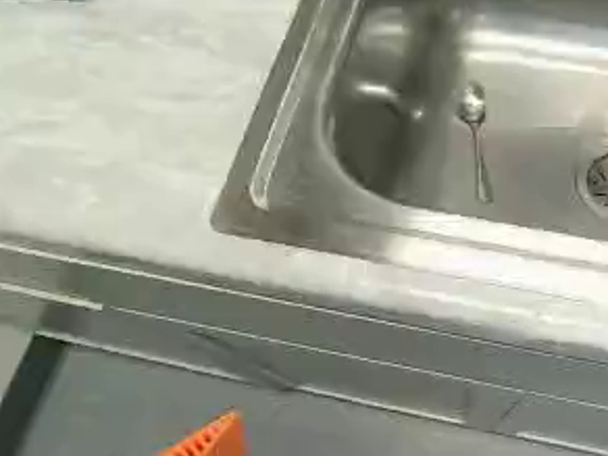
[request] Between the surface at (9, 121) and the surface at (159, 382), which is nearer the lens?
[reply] The surface at (9, 121)
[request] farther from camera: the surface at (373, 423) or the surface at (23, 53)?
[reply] The surface at (373, 423)
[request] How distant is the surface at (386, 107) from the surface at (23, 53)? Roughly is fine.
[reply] About 0.29 meters
